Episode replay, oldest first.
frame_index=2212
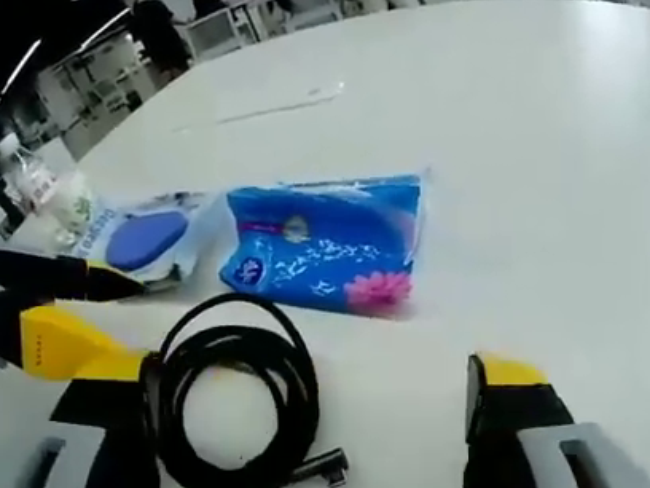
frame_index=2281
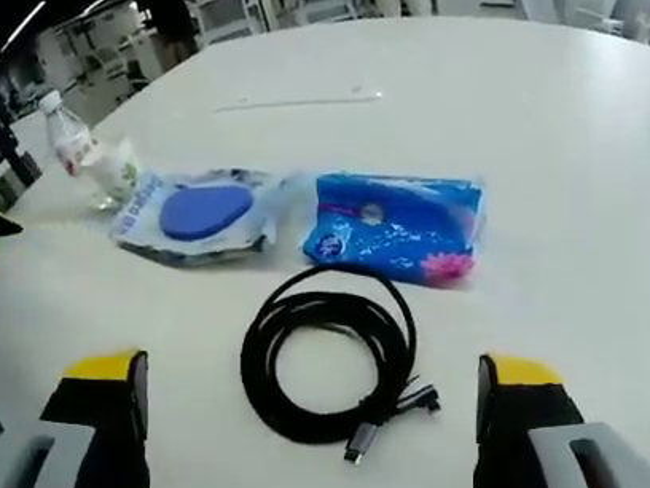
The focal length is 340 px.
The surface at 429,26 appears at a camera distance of 696 millimetres.
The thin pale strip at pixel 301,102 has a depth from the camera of 480 millimetres.
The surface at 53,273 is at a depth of 323 millimetres.
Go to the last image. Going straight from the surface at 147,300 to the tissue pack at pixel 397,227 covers 224 millimetres.
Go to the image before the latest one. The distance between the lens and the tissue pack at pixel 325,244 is 215 millimetres.
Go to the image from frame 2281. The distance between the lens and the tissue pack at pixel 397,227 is 259 millimetres.
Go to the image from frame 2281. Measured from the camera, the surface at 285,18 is 3262 millimetres away.
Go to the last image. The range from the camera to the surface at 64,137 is 315 millimetres.
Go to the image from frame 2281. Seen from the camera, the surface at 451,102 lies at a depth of 397 millimetres.
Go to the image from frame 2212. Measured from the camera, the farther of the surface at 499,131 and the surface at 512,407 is the surface at 499,131.
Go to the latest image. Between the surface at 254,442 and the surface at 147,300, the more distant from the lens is the surface at 147,300.
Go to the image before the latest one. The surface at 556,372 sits 123 millimetres from the camera.
